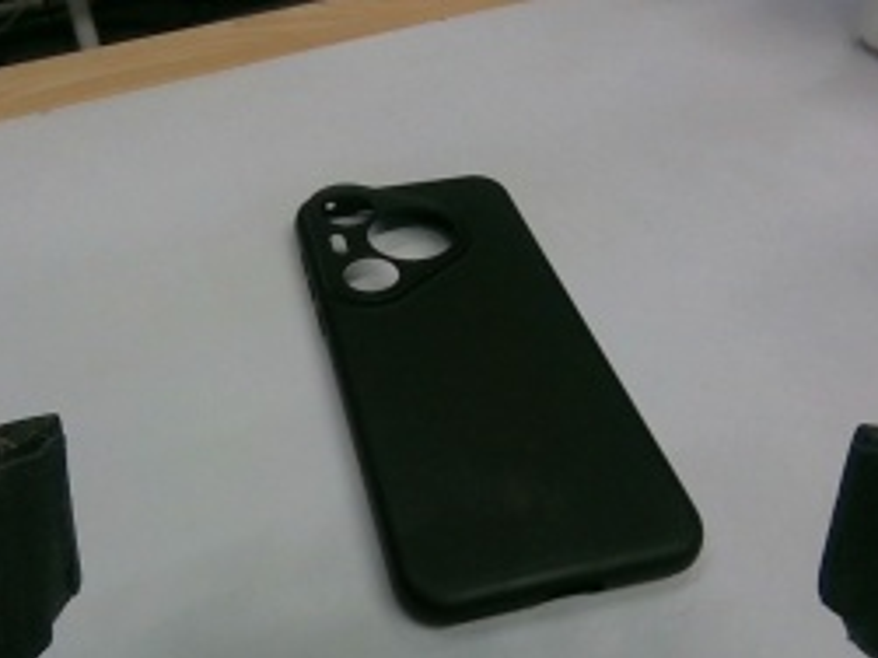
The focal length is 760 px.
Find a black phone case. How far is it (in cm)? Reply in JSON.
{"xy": [529, 502], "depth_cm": 18.6}
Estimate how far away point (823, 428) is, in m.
0.213
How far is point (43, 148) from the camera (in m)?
0.302
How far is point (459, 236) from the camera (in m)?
0.252
